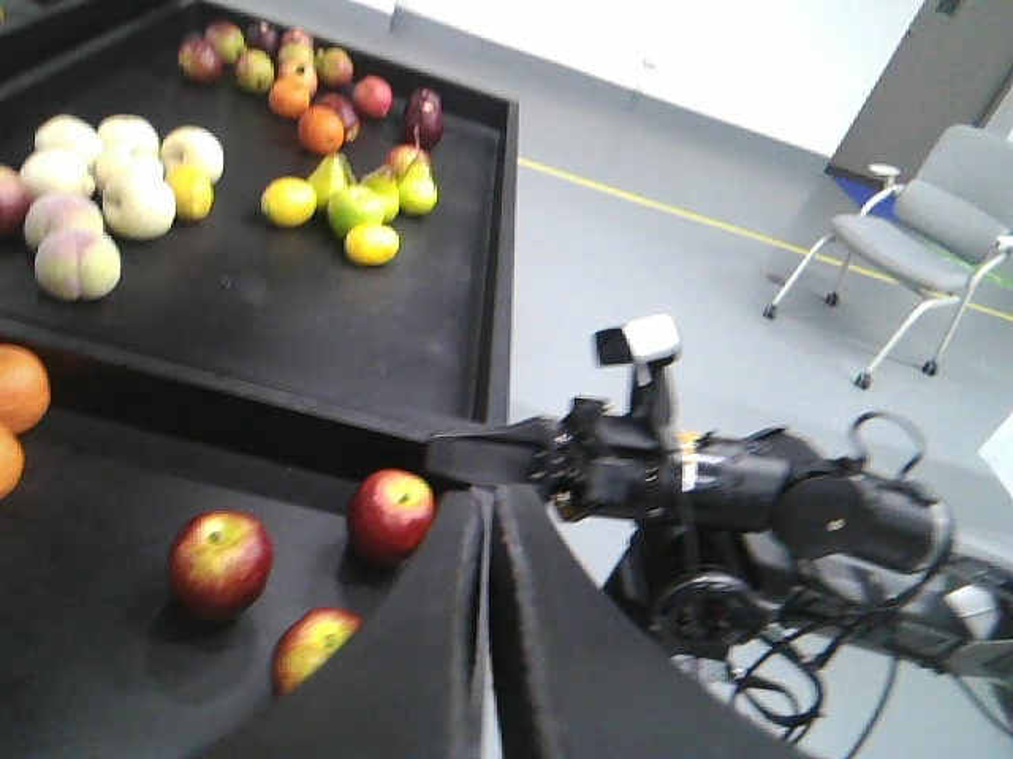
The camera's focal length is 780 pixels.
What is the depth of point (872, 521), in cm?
47.4
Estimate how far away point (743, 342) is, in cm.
286.3
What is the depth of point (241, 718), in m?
0.56
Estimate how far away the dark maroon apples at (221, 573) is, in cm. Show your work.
True size ≈ 8.0 cm
Edge pixels: (221, 511), (221, 622)
Apparent size = 622 - 511 = 111 px
Distance from the camera = focal length * true size / apparent size = 780 * 8.0 / 111 = 56.2 cm
